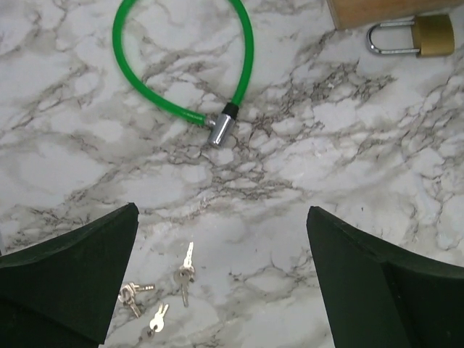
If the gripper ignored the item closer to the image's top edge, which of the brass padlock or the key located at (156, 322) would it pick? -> the key
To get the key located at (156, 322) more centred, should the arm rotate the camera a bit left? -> yes
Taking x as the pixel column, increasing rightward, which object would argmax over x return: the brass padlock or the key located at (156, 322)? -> the brass padlock
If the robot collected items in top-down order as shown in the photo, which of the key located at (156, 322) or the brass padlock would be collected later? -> the key
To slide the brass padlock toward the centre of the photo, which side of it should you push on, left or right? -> right
